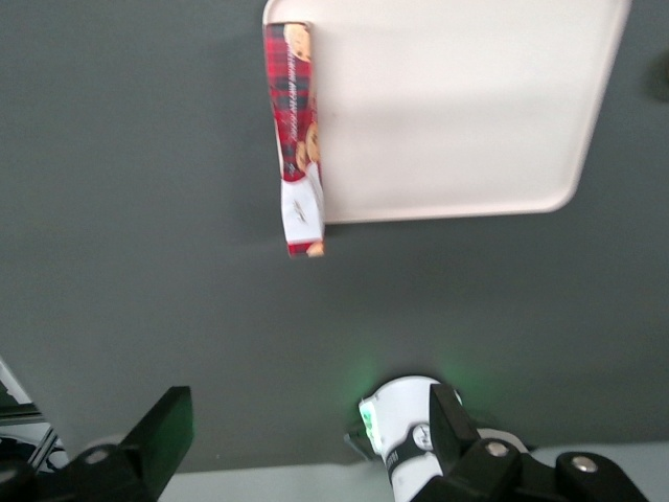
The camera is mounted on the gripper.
Q1. Which is closer: pixel (463, 318), pixel (244, 210)?
A1. pixel (244, 210)

Q2. Pixel (109, 192) nearer to the lens than pixel (419, 355)? True or false?
A2. true

Q3. Which is the closer of the two, pixel (27, 317) or pixel (359, 113)?
A3. pixel (359, 113)

Q4. Tell me the distance between pixel (244, 210) and pixel (27, 317).
A4. 38.0 cm

Q5. Please tell me the depth of pixel (32, 229) as seen from the camera.
A5. 52.5 cm

Q6. Please compute the straight-line distance between pixel (109, 192) and pixel (419, 355).
A6. 51.4 cm

Q7. How long would a straight line from pixel (463, 318) to pixel (32, 229) be?
A7. 61.8 cm

